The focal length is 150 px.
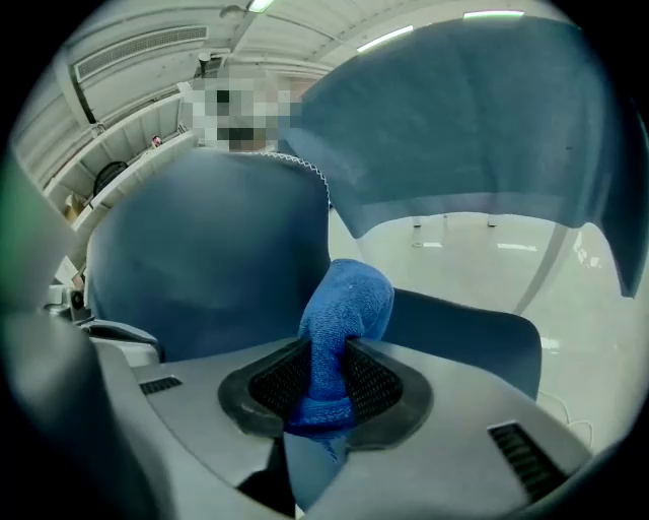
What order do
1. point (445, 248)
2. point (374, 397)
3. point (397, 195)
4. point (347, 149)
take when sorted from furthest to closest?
point (445, 248) > point (397, 195) > point (347, 149) > point (374, 397)

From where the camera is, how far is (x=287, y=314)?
0.269 metres

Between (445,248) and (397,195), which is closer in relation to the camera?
(397,195)

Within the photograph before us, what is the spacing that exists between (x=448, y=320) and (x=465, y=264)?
27.28 inches

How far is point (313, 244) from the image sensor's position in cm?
28.5

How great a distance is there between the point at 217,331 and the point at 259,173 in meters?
0.259

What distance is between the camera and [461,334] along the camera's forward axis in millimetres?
155

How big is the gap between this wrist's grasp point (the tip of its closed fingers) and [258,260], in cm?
17.2

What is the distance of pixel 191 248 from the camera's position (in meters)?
0.180

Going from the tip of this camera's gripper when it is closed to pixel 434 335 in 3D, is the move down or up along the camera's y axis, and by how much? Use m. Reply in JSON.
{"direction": "down", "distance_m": 0.049}

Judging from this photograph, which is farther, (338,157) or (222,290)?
(338,157)

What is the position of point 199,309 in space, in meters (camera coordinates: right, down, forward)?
(-0.190, 0.070, 0.184)

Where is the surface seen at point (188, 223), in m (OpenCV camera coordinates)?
(-0.203, -0.056, 0.176)

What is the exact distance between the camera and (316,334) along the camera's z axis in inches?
3.97

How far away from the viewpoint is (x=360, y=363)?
83 millimetres

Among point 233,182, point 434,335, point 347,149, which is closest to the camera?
point 434,335

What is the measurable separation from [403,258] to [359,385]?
89.6 centimetres

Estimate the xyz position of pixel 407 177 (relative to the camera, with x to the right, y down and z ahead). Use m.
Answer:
(0.144, -0.152, 0.236)

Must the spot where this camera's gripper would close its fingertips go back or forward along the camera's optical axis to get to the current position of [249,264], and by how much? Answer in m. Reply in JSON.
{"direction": "forward", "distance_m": 0.120}

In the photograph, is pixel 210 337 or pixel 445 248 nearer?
pixel 210 337

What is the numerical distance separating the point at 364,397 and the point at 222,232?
25.4 centimetres

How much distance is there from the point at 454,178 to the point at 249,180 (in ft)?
1.086

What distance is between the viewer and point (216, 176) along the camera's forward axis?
194 mm

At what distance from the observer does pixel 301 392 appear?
0.089m

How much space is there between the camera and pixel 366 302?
4.39 inches

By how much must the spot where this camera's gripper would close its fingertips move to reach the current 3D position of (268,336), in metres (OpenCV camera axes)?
(-0.097, 0.079, 0.141)

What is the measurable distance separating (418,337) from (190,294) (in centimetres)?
33.5
